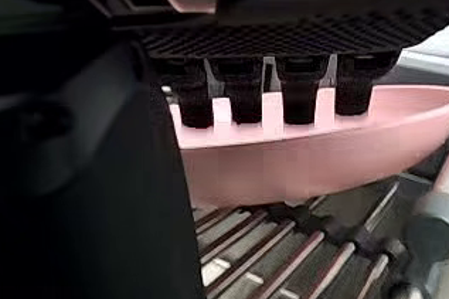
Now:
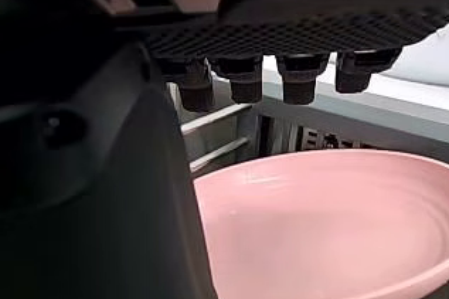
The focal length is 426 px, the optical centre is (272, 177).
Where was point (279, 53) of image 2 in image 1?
on the gripper
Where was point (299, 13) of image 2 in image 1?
on the gripper
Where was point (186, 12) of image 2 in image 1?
on the gripper
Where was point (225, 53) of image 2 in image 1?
on the gripper
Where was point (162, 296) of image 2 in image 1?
on the gripper
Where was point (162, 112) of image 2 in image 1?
on the gripper
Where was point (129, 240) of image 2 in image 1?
on the gripper
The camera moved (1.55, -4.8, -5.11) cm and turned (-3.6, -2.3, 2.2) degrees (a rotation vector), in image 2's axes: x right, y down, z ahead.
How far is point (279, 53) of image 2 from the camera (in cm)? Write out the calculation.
Match in image 1: it moves with the camera, so can't triangulate
Depth ~ 8.0 cm
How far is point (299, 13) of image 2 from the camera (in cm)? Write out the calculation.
Match in image 1: it moves with the camera, so can't triangulate
Depth ~ 5.9 cm
